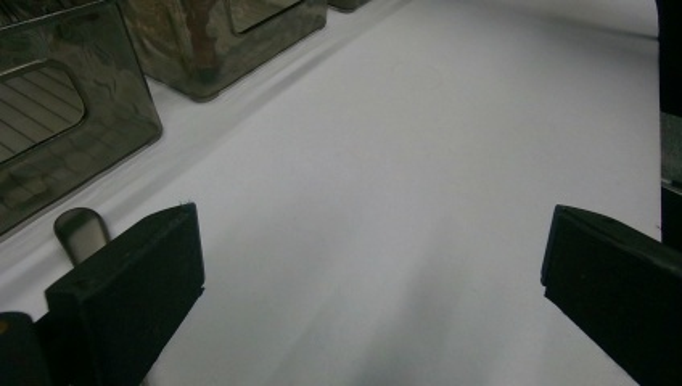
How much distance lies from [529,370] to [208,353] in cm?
12.6

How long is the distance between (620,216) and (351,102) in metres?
0.174

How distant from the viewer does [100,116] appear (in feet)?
0.546

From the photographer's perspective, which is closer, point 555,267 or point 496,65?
point 555,267

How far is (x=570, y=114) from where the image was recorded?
0.828 feet

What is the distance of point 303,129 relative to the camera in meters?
0.220

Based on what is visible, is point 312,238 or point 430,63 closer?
point 312,238

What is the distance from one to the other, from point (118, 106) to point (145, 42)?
6.4 cm

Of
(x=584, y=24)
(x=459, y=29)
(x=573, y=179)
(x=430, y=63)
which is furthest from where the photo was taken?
(x=584, y=24)

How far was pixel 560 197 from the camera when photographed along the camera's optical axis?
199 mm

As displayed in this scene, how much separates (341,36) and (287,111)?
0.377ft

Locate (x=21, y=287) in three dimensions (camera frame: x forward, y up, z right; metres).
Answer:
(0.144, -0.039, -0.132)

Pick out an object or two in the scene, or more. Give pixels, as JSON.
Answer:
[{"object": "bin fronts", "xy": [71, 121]}]

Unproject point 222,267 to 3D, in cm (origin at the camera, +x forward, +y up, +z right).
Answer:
(15.6, -3.3, -5.3)

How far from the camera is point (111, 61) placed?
0.521ft

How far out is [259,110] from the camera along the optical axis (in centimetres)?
22.9

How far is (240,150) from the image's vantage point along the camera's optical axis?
0.204 meters

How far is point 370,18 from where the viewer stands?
329mm
